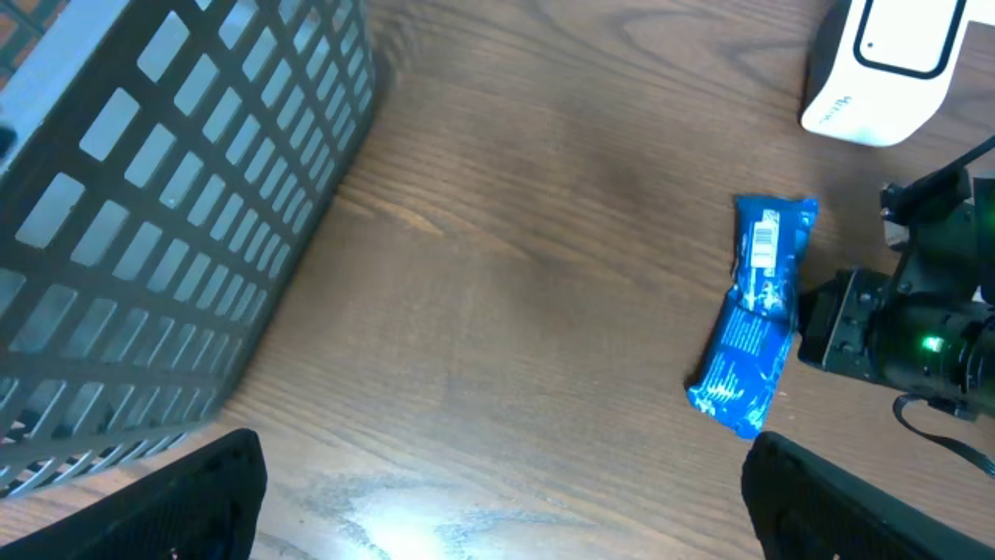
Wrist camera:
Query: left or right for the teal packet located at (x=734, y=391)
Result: Right.
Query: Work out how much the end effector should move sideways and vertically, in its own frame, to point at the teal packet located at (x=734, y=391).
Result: Right: 0.171 m, then down: 0.162 m.
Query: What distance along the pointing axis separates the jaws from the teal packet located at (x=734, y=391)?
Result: Approx. 0.225 m.
